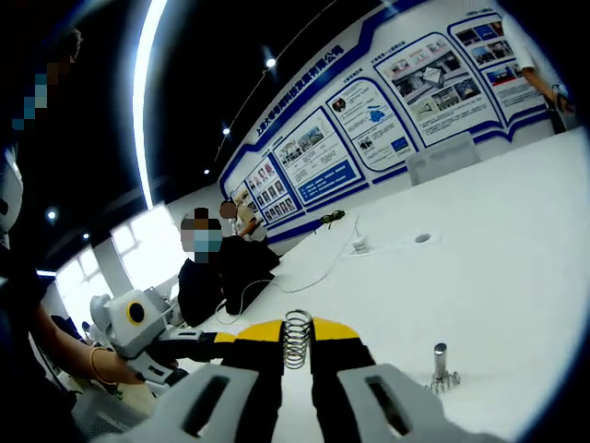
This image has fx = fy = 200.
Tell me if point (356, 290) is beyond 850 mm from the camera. No
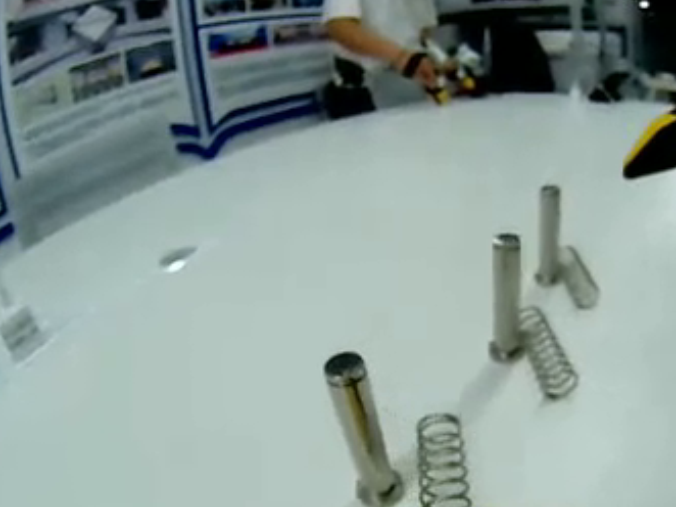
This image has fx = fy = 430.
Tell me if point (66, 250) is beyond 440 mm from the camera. Yes
